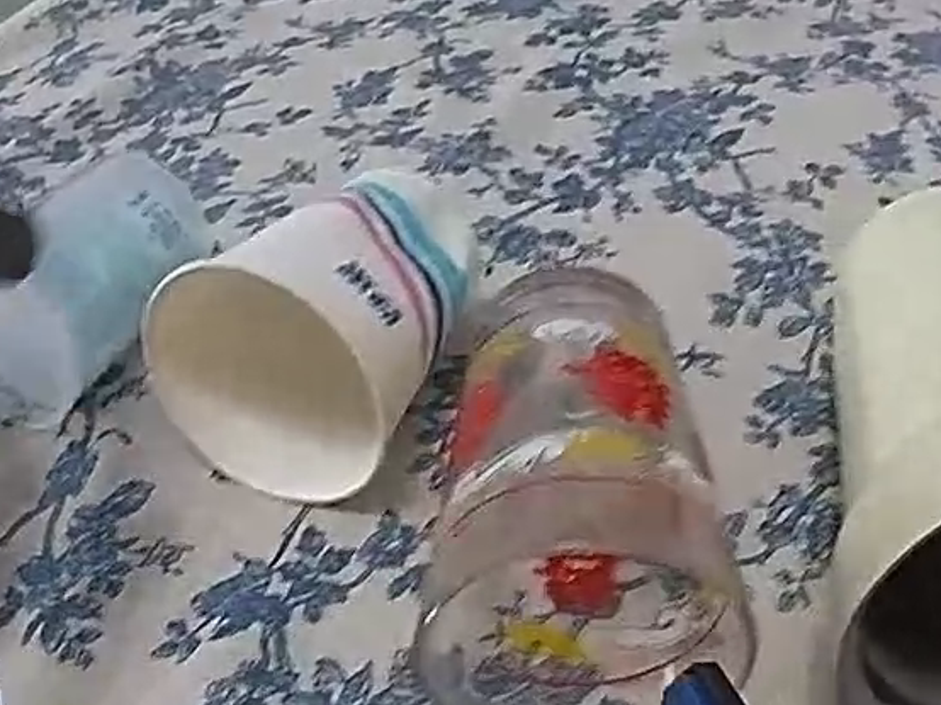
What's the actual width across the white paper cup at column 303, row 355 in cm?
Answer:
Probably around 6.5 centimetres.
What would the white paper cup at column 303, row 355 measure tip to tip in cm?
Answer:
My estimate is 9.5 centimetres.
